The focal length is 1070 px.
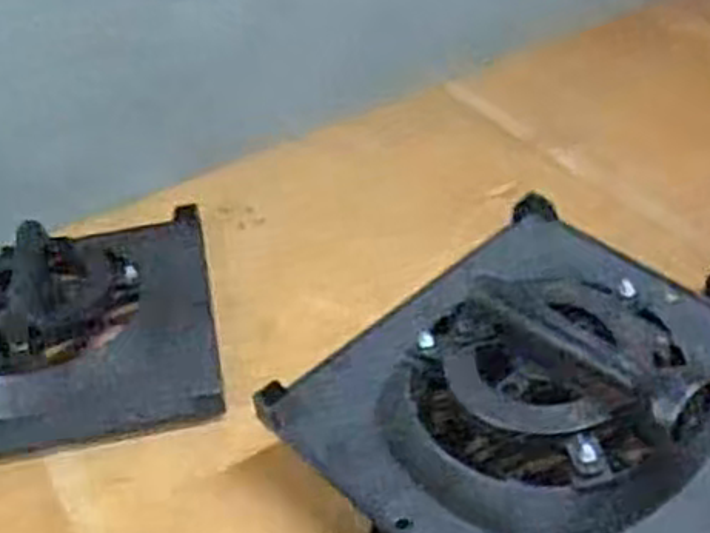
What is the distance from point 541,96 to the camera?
1241 millimetres

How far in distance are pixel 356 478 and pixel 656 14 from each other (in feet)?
2.945

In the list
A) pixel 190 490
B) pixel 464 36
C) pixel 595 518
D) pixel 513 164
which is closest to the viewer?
pixel 595 518

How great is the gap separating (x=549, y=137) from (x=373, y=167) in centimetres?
19.4

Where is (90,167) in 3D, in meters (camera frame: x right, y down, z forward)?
(-0.285, -0.107, 1.140)

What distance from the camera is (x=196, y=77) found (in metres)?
1.178

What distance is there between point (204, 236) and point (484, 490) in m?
0.493

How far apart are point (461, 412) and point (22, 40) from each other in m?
0.633

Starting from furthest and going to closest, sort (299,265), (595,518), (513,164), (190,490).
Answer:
1. (513,164)
2. (299,265)
3. (190,490)
4. (595,518)

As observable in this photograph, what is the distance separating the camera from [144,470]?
0.816m

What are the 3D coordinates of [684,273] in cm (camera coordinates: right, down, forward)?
(28.5, 0.6, 93.1)

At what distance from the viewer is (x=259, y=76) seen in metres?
1.211

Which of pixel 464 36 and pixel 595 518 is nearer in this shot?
pixel 595 518

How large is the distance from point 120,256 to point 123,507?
264mm

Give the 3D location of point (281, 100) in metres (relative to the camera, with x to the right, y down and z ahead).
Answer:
(-0.086, -0.190, 1.229)

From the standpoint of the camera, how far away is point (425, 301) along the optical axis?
0.788 m

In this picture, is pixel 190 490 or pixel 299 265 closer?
pixel 190 490

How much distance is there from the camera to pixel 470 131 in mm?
1204

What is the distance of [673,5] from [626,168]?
39.4cm

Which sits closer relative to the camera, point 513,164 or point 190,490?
point 190,490

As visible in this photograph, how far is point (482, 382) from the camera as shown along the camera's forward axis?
69.9 centimetres

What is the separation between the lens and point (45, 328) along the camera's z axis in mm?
850

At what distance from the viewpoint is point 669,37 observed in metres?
1.326
